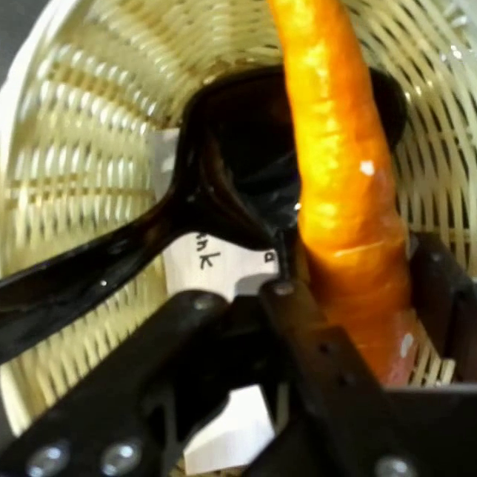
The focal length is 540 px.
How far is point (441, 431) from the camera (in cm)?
8.7
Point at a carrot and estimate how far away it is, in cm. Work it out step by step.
Position in the image: (352, 229)
Endpoints: (299, 170), (388, 152)
Size in the image = sqrt((388 - 299)^2 + (170 - 152)^2) = 91 px
Physical size: about 2.3 cm
Distance = focal length * physical size / size in the image = 540 * 2.3 / 91 = 13.6 cm
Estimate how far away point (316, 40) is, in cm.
12.9
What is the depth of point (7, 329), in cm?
14.2
